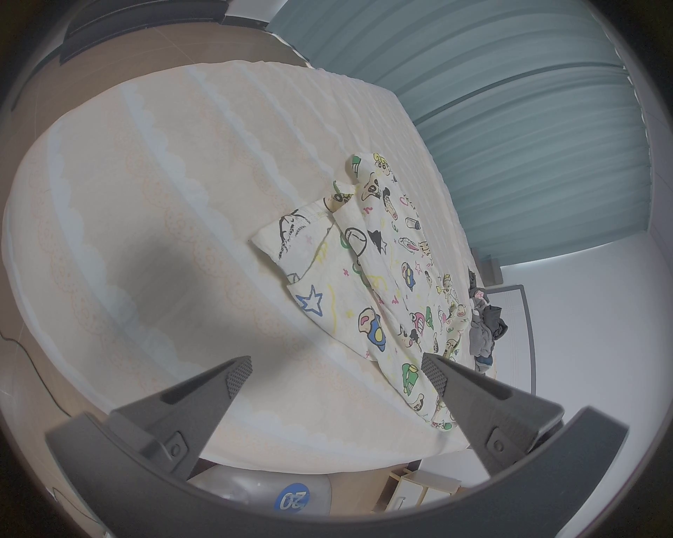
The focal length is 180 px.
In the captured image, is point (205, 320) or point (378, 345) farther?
point (378, 345)

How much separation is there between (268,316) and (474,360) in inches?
45.16

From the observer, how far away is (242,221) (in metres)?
0.12

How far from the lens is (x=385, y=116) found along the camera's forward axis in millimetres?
493

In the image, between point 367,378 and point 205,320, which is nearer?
point 205,320

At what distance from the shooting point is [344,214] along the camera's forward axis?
15.4cm

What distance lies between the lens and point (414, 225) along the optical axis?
0.35m

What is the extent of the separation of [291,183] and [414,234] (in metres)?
0.28

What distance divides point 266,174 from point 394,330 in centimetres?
21.4

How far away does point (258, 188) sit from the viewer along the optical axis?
13.9 cm

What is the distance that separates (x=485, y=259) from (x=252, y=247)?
242.7cm

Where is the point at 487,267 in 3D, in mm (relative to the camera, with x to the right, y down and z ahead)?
(1772, -22, 1736)

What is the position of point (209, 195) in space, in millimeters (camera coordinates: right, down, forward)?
(-90, -53, 108)

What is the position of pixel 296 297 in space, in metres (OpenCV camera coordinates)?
(-0.028, 0.020, 0.128)

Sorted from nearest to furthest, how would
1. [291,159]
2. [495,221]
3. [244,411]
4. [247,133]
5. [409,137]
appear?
1. [244,411]
2. [247,133]
3. [291,159]
4. [409,137]
5. [495,221]

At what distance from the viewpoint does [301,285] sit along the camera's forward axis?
128 millimetres

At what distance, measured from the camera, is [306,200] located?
0.575 feet

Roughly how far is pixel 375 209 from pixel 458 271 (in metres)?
0.71

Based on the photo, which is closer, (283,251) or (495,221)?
(283,251)

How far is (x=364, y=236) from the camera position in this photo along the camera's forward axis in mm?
157

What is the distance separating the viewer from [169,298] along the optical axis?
81 millimetres

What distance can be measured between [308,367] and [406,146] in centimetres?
71.8

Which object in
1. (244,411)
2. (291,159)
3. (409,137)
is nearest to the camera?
(244,411)
